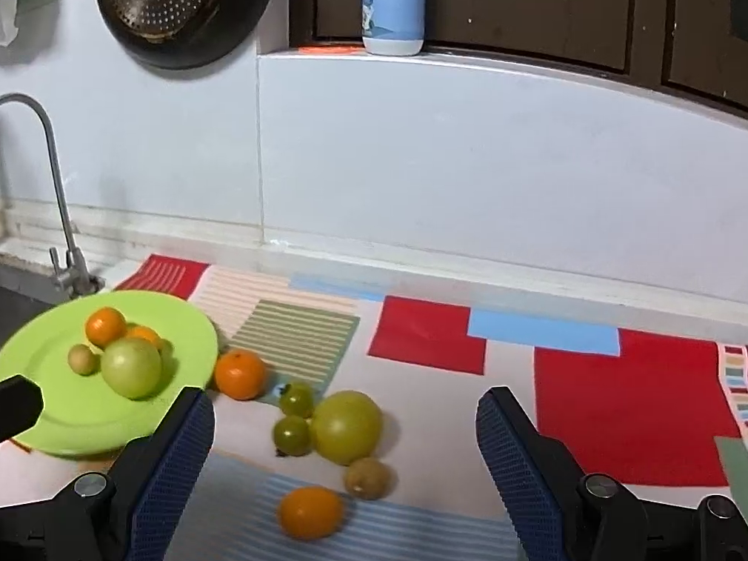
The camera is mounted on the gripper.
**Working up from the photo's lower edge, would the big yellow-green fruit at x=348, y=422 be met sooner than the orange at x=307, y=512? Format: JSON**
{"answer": "no"}

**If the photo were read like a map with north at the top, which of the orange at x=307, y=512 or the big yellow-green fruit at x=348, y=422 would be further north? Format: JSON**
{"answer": "the big yellow-green fruit"}

